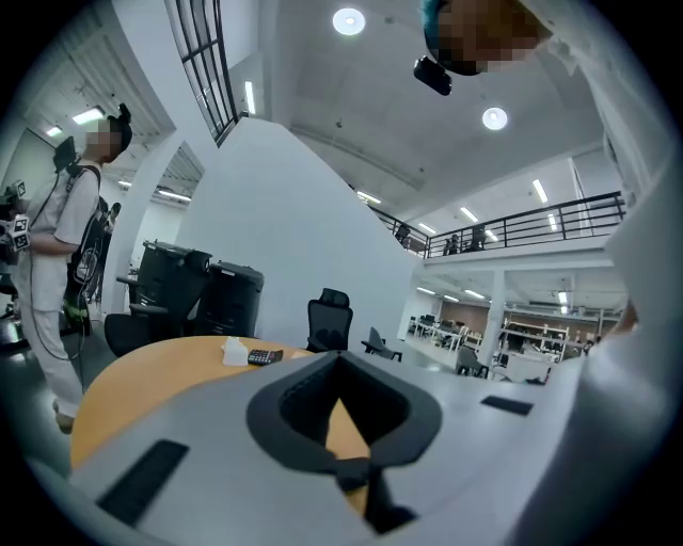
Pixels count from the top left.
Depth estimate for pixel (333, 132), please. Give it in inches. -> I'd say 164.8 inches.
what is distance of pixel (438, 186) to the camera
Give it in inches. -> 181.1 inches.
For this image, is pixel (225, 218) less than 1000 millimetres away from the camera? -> No.
